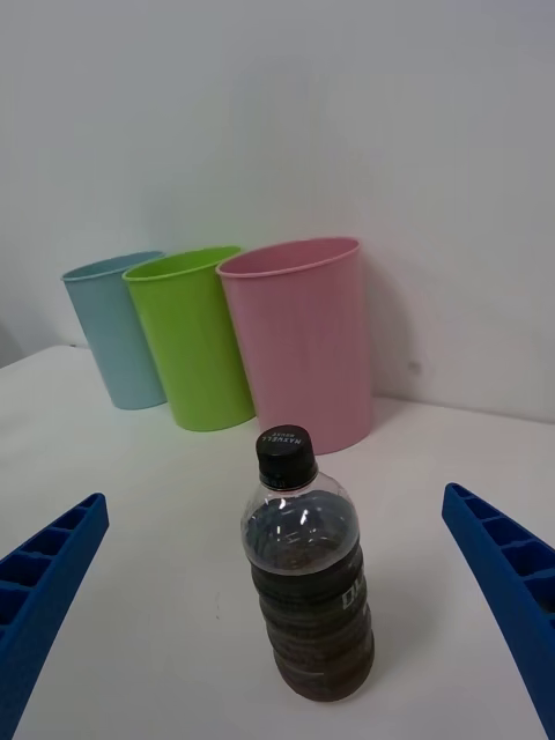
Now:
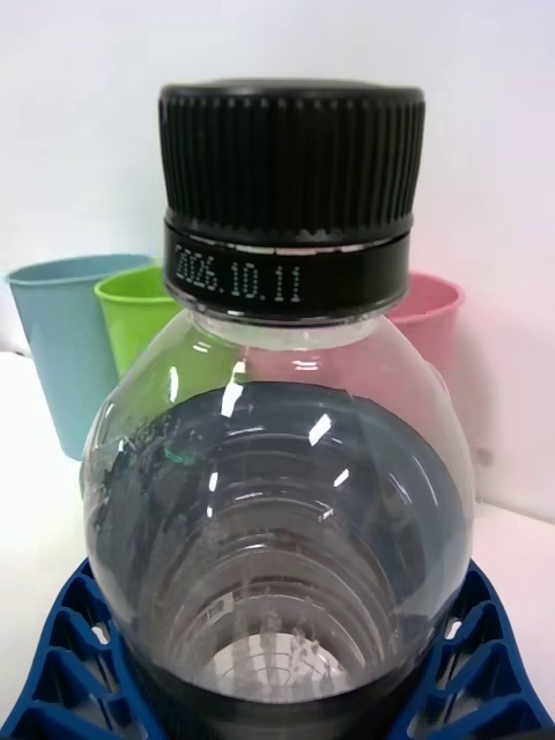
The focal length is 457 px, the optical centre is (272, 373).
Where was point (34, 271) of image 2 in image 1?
[79, 271]
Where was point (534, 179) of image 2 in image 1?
[407, 162]
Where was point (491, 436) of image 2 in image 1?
[416, 351]
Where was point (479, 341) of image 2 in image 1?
[395, 281]
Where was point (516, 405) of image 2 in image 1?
[427, 325]
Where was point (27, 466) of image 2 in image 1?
[89, 416]
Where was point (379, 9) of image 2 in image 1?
[292, 58]
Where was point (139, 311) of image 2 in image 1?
[152, 285]
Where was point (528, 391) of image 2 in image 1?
[433, 313]
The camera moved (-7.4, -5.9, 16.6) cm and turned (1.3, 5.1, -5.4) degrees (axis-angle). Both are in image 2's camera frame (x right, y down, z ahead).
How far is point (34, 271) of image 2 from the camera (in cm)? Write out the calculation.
Match in image 1: (79, 271)
Lens distortion: small
With the camera's turn undone = (79, 271) rotated by (-1.3, -5.1, 5.4) degrees = (41, 257)
Shift in y = 257 - 271 = -14 px
Pixels from centre = 257 - 373 = -116 px
Depth = (focal length * move down - pixels from centre * move ahead) / shift = (457 * (-5.9) - (-116) * 16.6) / (-14) = (-2696.3 - (-1925.6)) / (-14) = -770.7 / (-14) = 55.1 cm
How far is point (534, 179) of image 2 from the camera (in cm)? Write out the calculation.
Match in image 1: (407, 162)
Lens distortion: small
With the camera's turn undone = (407, 162) rotated by (-1.3, -5.1, 5.4) degrees = (381, 190)
Shift in x = 381 - 534 = -153 px
Pixels from centre = 381 - 272 = 109 px
Depth = (focal length * move right - pixels from centre * move ahead) / shift = (457 * (-7.4) - 109 * 16.6) / (-153) = (-3381.8 - 1809.4) / (-153) = -5191.2 / (-153) = 33.9 cm
